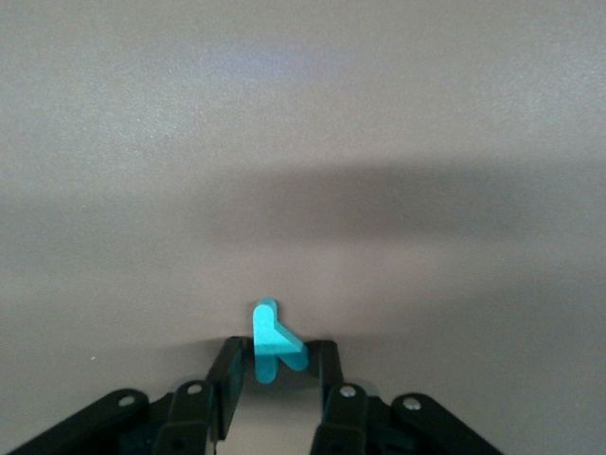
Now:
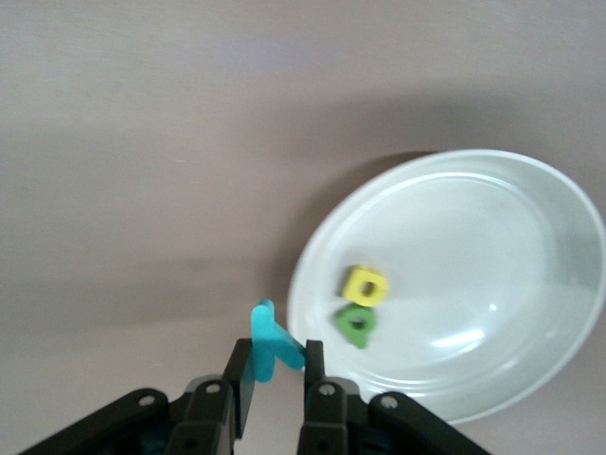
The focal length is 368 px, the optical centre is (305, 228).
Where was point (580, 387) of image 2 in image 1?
out of view
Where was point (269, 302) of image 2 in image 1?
moved
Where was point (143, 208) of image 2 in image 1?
[532, 243]
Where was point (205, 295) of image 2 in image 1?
[589, 381]
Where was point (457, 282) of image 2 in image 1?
out of view
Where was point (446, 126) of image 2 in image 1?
out of view
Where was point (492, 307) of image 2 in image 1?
out of view
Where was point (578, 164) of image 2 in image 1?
out of view
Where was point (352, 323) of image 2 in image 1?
out of view
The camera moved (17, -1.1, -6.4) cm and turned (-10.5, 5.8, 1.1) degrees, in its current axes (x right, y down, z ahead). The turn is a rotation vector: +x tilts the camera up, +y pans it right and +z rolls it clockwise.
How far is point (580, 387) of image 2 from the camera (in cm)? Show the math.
Same point in image 1: out of view, so can't triangulate
Estimated depth ≈ 29.3 cm
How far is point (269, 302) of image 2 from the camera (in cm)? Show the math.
Same point in image 1: it moved, so can't triangulate
Estimated depth ≈ 15.0 cm
